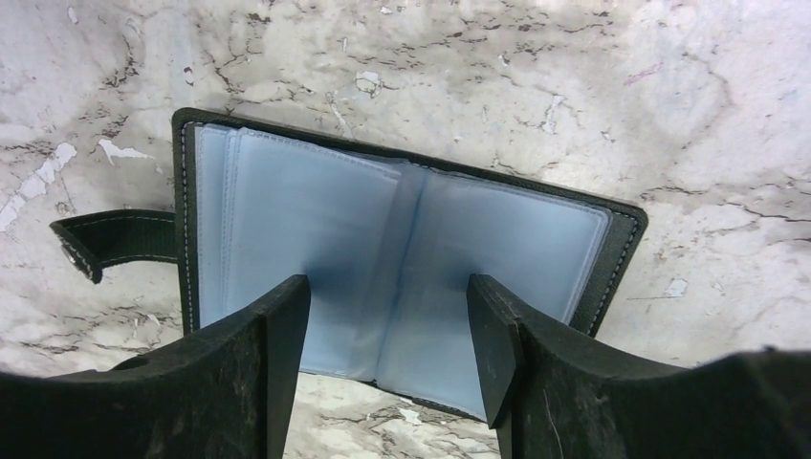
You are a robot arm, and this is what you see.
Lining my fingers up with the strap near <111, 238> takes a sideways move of 10 centimeters left.
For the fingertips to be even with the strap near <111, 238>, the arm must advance 1 centimeter.
